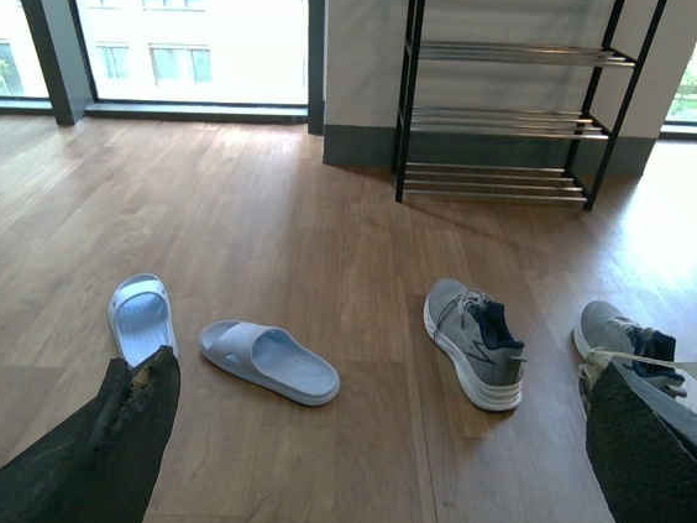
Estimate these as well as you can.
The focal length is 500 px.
**Could you tell me how far apart the spot at (142, 235) and the spot at (110, 309) really are in cm? Digits only.**
30.6

**The spot at (530, 194) — depth in cm? Digits only.**
130.8

**What is the depth value of the spot at (167, 259) in cm? Digits only.**
98.4

